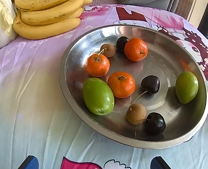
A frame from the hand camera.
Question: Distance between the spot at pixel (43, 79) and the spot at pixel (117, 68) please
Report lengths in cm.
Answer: 12.5 cm

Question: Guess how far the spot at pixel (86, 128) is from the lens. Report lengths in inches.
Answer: 6.3 in

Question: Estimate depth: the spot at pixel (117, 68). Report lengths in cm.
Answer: 22.8 cm

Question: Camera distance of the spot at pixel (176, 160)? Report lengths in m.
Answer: 0.133 m

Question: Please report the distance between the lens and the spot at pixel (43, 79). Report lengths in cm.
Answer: 21.0 cm

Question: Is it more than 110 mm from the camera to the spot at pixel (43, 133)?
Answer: yes

